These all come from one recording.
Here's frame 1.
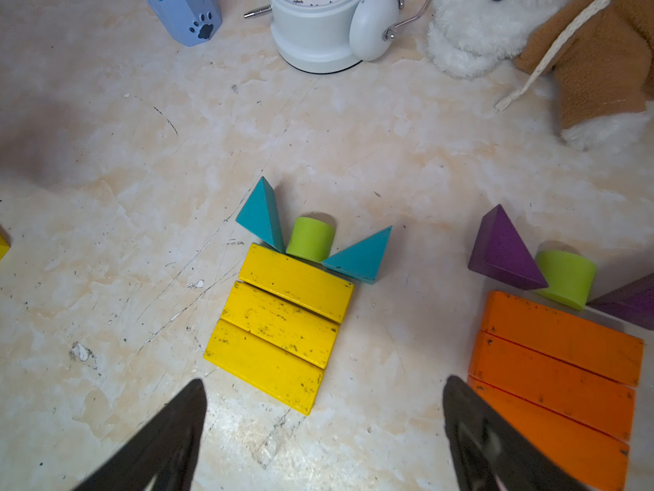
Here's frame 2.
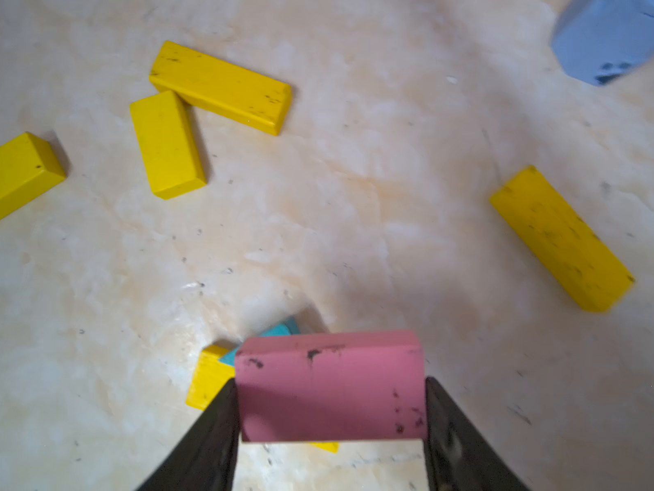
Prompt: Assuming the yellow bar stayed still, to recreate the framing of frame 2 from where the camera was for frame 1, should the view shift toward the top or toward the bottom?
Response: Toward the bottom

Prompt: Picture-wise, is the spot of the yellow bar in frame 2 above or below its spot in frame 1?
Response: Above

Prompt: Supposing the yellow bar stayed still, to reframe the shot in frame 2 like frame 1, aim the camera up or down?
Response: Up

